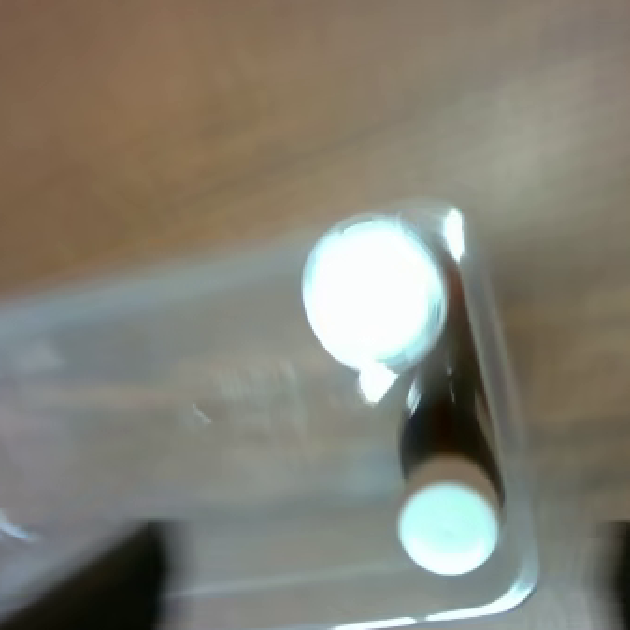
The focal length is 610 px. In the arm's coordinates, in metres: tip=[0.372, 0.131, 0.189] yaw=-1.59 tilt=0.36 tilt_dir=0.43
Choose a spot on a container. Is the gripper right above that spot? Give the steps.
Container: at (57, 414)
Spot straight below the gripper: (450, 365)
Gap right in the image ~ -0.211 m
Gap up in the image ~ -0.034 m
Image right, in the arm's axes = (cos(yaw), sin(yaw)) = (cos(-1.59), sin(-1.59)) = (-0.019, -1.000)
Image up, in the arm's axes = (-sin(yaw), cos(yaw)) = (1.000, -0.019)
Move = gap right * image right + gap up * image up = -0.211 * (-0.019, -1.000) + (-0.034) * (1.000, -0.019) = (-0.030, 0.212) m
Target = tip + move = (0.372, 0.131) + (-0.030, 0.212) = (0.342, 0.343) m
Length of the move = sqrt((-0.030)**2 + 0.212**2) = 0.214 m
Lined up (within 0.02 m)? 0.214 >= 0.02, so no
